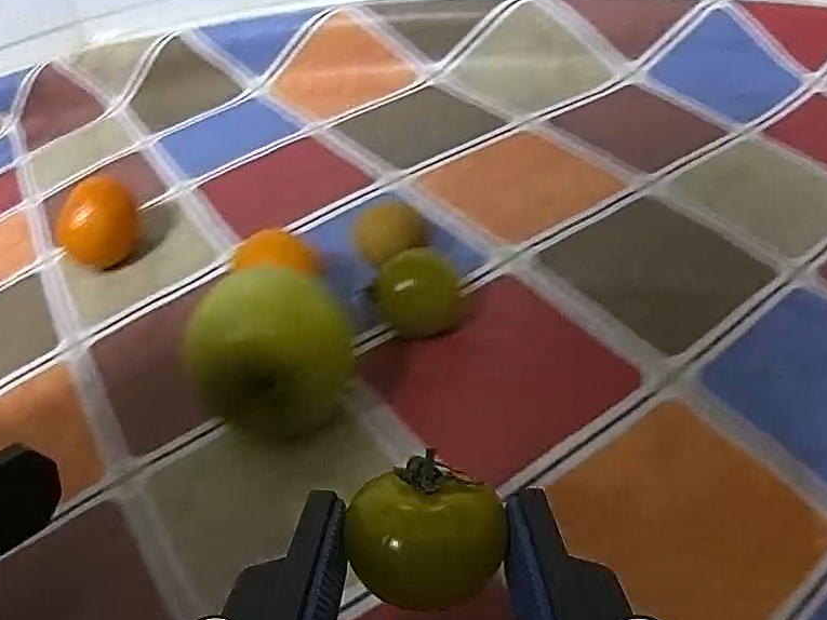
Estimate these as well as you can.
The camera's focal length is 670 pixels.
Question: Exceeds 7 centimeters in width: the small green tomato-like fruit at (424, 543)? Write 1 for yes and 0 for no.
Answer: 0

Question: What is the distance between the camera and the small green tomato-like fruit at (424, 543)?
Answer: approximately 10.4 centimeters

